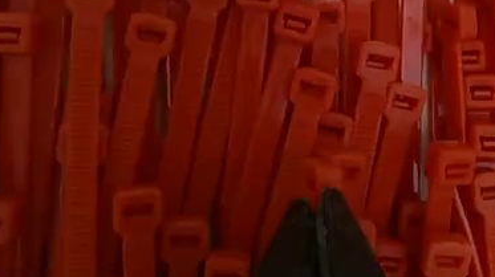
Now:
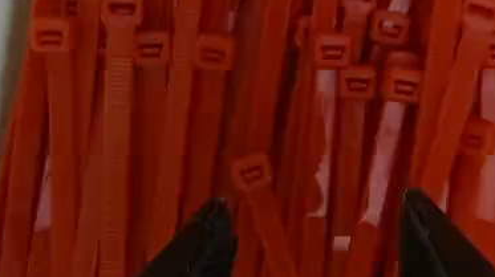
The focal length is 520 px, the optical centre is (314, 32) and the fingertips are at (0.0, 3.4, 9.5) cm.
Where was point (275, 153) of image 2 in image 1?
out of view
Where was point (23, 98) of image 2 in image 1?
out of view
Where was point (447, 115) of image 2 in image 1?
out of view
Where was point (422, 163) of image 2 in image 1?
out of view
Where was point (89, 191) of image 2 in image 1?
out of view
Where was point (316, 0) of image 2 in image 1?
[126, 266]
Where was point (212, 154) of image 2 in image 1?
out of view
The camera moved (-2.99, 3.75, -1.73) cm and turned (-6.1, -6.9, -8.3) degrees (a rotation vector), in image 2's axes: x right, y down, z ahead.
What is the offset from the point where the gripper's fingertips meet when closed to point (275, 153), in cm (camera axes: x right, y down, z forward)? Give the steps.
In image 1: out of view, so can't triangulate
Depth ≈ 12.8 cm
Right of the camera = (x − centre x) × depth ÷ focal length = (275 − 314) × 12.8 ÷ 520 = -1.0 cm
Down from the camera = (y − centre y) × depth ÷ focal length = (153 − 32) × 12.8 ÷ 520 = 3.0 cm
From the fingertips = (right, down, depth) − fingertips = (-1.0, 3.0, 12.8) − (0.0, 3.4, 9.5) = (-1.0, -0.4, 3.3) cm
Between the fingers? no
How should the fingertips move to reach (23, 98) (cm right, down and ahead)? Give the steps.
In image 1: out of view, so can't triangulate
Depth ≈ 12.2 cm
Right of the camera = (x − centre x) × depth ÷ focal length = (23 − 314) × 12.2 ÷ 520 = -6.8 cm
Down from the camera = (y − centre y) × depth ÷ focal length = (98 − 32) × 12.2 ÷ 520 = 1.5 cm
From the fingertips = (right, down, depth) − fingertips = (-6.8, 1.5, 12.2) − (0.0, 3.4, 9.5) = (-6.8, -1.9, 2.7) cm
Between the fingers? no
